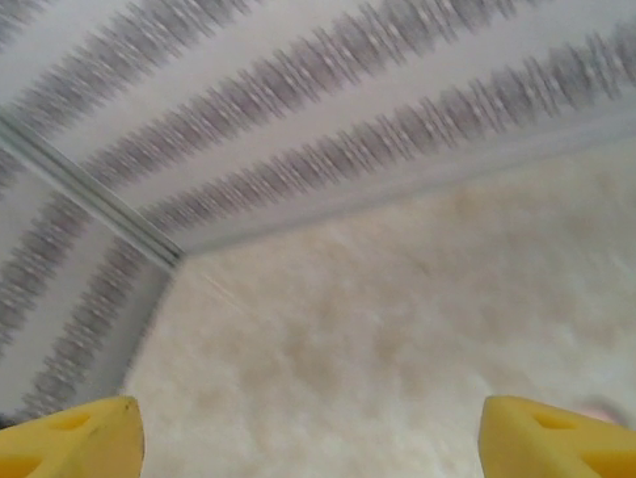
the surface at [512, 468]–the surface at [504, 145] distance (centimetres):
59
the surface at [581, 126]–the surface at [298, 290] distance (centimetres):
40
the surface at [273, 163]–the surface at [30, 365] distance (centimetres):
49
camera-to-surface at [273, 163] distance (centimetres):
75
